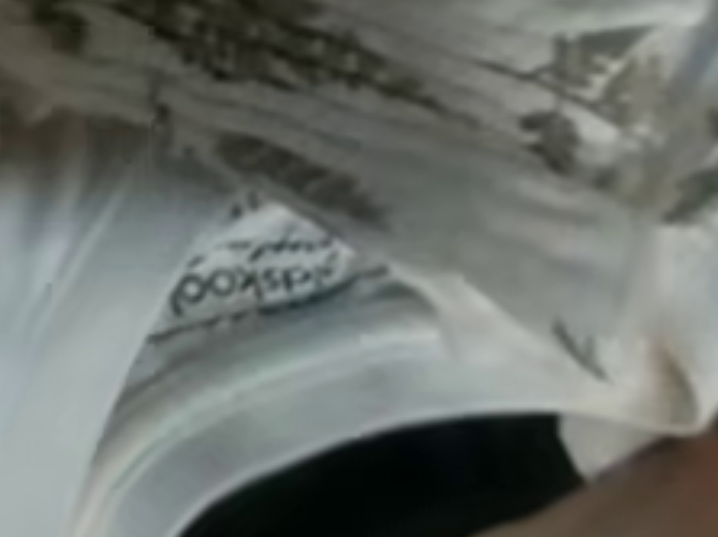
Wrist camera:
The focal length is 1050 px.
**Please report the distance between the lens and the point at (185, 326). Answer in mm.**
I'd estimate 179 millimetres.

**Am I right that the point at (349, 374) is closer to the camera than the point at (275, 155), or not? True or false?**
false

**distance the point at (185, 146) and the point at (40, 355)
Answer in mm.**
Roughly 46 millimetres.

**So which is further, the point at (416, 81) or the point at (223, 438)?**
The point at (223, 438), by depth.

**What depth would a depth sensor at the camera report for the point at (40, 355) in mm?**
It's about 166 millimetres away.

